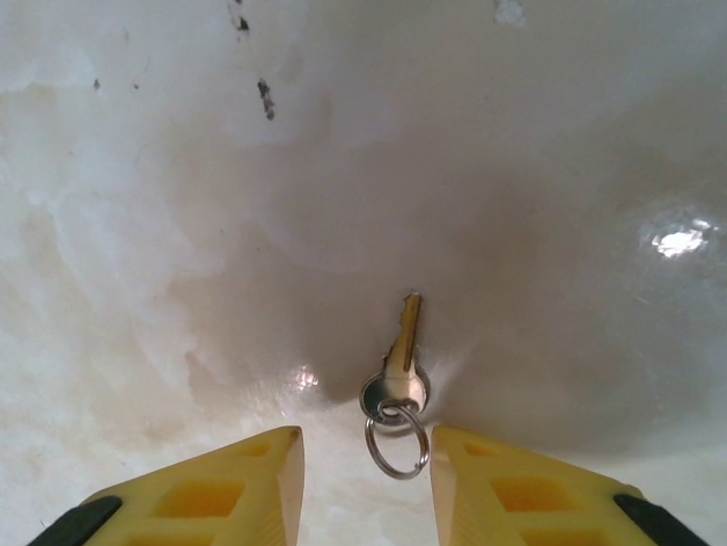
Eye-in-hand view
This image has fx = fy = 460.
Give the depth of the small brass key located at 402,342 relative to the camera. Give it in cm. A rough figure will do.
Around 9 centimeters
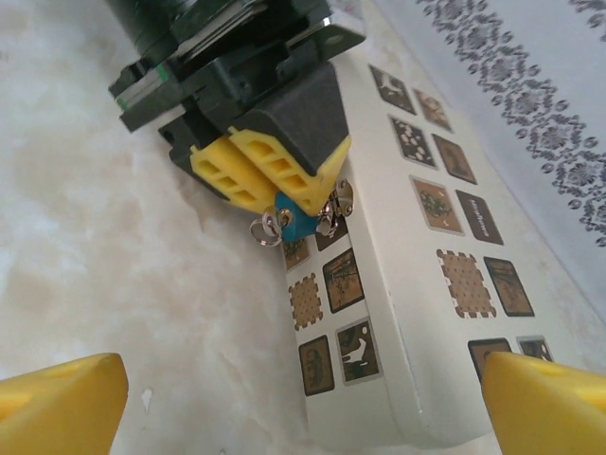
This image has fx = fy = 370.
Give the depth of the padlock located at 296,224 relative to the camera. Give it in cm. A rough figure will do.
Around 18 centimeters
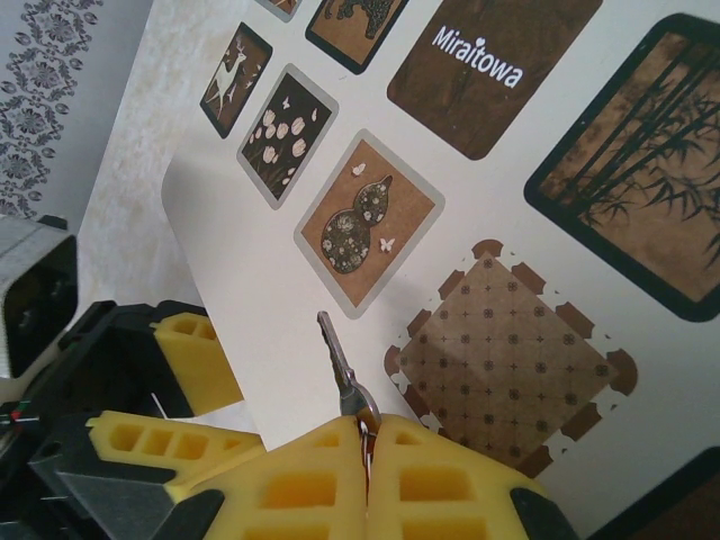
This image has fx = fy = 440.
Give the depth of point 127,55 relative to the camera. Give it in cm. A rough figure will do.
Around 59 centimeters
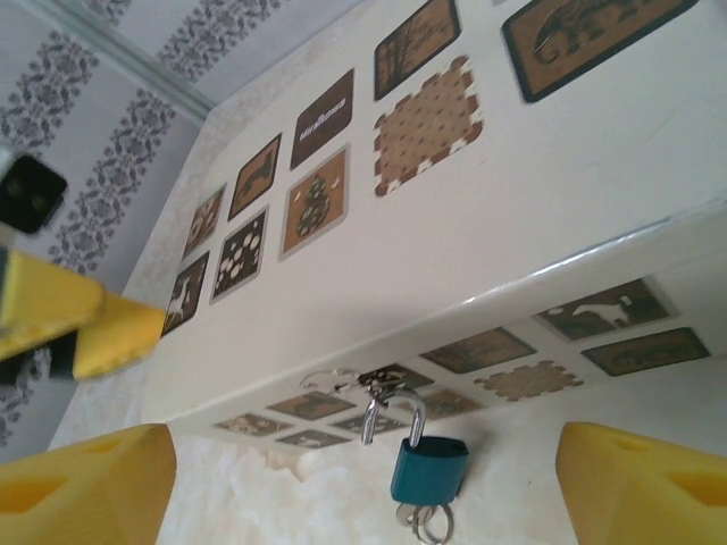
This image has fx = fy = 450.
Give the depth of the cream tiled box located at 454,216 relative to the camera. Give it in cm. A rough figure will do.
Around 11 centimeters
